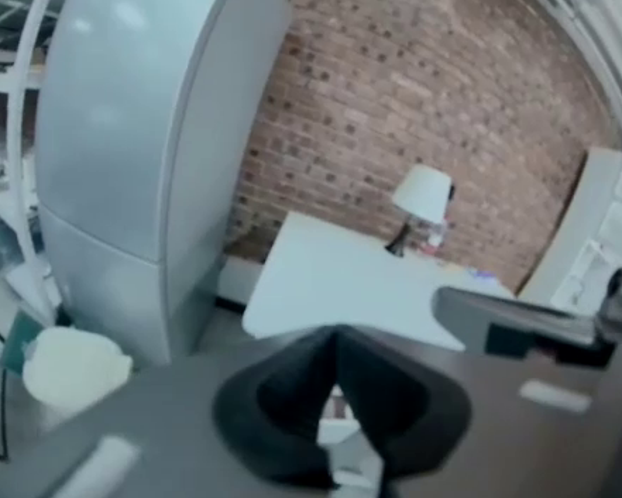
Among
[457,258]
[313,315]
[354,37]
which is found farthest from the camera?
[457,258]

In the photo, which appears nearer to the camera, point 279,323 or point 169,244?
point 279,323

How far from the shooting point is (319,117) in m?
0.788

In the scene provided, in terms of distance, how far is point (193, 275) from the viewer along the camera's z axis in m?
0.714

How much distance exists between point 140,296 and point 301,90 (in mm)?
914

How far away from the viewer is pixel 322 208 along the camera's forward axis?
38.37 inches

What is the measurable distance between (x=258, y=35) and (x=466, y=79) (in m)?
0.937

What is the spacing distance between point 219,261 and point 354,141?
2.804ft

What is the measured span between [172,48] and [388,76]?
2.725ft

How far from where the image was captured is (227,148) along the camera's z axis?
61.7 centimetres

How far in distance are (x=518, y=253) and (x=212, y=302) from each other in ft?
6.390

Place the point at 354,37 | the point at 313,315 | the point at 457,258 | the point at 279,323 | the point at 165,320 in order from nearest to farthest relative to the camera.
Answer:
1. the point at 279,323
2. the point at 313,315
3. the point at 165,320
4. the point at 354,37
5. the point at 457,258

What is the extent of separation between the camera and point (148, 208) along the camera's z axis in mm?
376

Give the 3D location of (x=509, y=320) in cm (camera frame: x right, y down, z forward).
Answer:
(8.5, 3.5, 6.9)

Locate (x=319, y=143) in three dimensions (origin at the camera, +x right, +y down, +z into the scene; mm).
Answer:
(31, -453, 838)

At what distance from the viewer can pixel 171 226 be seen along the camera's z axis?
1.483 feet

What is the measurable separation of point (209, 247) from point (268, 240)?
1.046ft

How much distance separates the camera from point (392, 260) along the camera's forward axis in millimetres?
768

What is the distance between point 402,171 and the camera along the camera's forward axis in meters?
0.880

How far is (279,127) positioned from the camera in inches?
31.94

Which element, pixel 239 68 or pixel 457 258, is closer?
pixel 239 68

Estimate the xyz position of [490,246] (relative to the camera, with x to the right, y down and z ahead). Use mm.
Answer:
(1092, 15, 1050)

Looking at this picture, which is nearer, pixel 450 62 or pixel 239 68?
pixel 239 68
